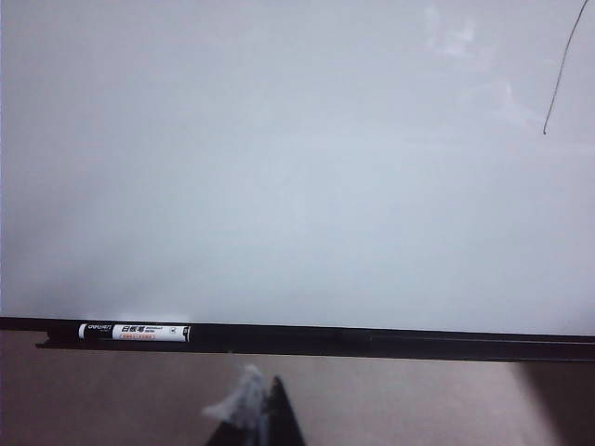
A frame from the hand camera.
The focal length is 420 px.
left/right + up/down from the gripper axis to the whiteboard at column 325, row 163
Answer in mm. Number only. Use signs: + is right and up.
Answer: (+25, -58)
